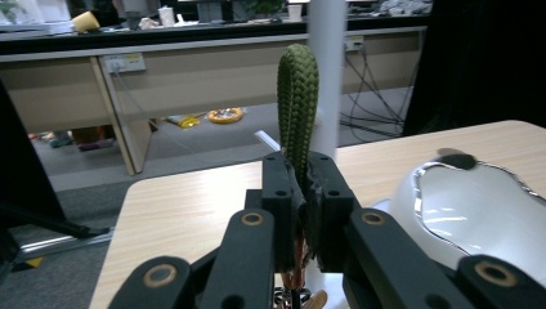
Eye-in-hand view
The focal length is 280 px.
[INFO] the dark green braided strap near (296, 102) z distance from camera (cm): 9
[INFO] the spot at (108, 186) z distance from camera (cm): 144
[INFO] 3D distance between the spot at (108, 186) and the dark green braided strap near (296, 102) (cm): 161
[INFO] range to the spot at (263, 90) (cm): 155
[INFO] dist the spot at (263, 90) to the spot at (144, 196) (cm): 123
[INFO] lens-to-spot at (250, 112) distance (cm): 231
